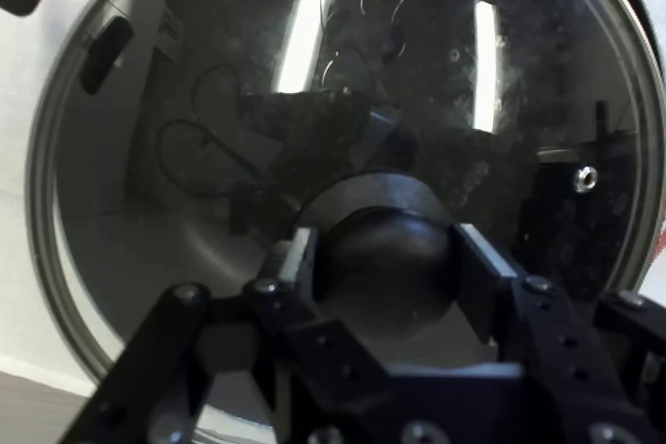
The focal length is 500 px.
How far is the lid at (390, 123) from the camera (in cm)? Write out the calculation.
Actual size ≈ 24.3 cm
Edges: (29, 180), (661, 81)
Size in pixels = √((661 − 29)² + (180 − 81)²) = 640 px
Distance from the camera = focal length × actual size / size in pixels = 500 × 24.3 / 640 = 19.0 cm
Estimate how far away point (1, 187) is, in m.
0.290
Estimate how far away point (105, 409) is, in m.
0.084
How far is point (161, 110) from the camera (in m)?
0.188
